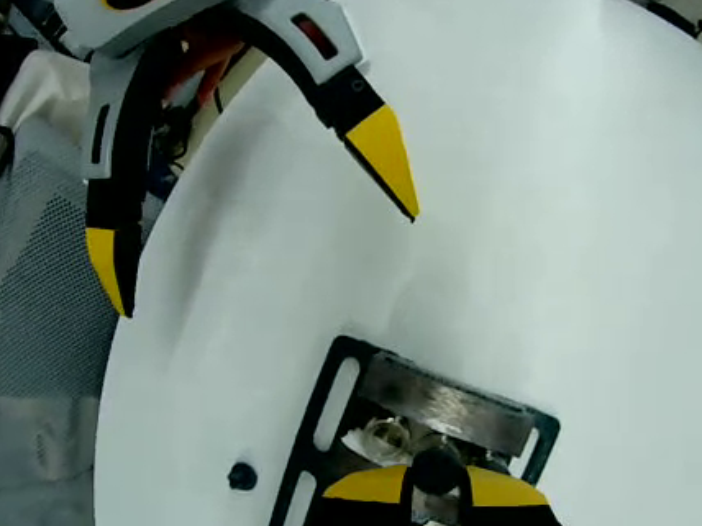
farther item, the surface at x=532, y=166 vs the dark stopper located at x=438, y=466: the surface at x=532, y=166
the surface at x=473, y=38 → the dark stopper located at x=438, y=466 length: 313 mm
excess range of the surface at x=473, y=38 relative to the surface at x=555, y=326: 75 mm
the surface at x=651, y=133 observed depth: 188 mm
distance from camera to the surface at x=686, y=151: 178 mm
